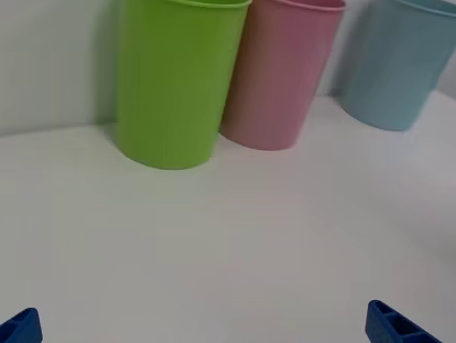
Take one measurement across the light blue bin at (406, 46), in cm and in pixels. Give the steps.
Real size: about 14.8 cm
Edge pixels: (365, 40), (438, 77)
Apparent size = sqrt((438 - 365)^2 + (77 - 40)^2) = 82 px
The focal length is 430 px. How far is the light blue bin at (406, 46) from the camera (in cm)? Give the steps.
Depth = focal length * real size / apparent size = 430 * 14.8 / 82 = 77.6 cm
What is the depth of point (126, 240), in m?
0.47
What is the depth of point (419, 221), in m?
0.59
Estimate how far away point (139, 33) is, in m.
0.50
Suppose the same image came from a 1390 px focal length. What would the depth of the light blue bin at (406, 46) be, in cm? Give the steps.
Depth = focal length * real size / apparent size = 1390 * 14.8 / 82 = 250.9 cm
